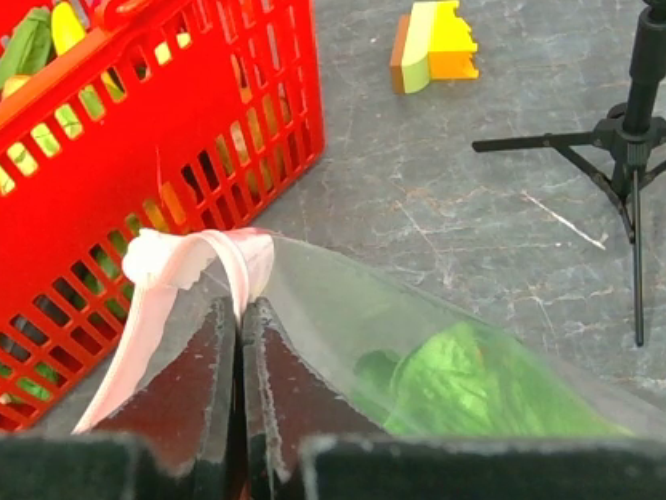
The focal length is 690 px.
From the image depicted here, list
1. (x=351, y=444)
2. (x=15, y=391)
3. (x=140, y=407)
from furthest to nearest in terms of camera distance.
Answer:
(x=15, y=391) → (x=140, y=407) → (x=351, y=444)

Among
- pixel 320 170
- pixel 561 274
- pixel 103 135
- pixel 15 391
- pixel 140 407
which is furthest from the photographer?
pixel 320 170

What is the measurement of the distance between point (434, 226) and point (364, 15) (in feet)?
0.854

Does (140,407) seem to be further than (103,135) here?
No

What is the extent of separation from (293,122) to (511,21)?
0.240m

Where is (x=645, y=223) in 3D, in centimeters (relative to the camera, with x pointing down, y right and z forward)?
(-1.8, 20.3, 48.0)

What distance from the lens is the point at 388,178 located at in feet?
1.779

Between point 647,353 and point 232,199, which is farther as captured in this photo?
point 232,199

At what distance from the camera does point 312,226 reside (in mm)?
529

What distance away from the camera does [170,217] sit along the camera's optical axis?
450mm

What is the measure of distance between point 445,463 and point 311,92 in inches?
18.75

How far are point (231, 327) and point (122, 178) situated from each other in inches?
11.75

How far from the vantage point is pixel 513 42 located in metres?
0.601

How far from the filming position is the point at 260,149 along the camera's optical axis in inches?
19.19

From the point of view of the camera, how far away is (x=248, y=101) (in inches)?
17.58

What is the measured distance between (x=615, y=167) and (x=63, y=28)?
430mm

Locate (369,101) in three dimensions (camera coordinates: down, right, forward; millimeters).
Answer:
(-126, 29, 593)

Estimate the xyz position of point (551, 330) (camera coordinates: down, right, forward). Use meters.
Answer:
(0.050, 0.134, 0.450)

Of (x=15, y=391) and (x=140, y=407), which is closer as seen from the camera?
(x=140, y=407)

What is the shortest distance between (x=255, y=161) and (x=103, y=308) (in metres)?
0.147

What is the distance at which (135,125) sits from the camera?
38.1 cm

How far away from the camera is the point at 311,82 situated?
48.8 cm

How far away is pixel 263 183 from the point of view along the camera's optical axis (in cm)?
51.3
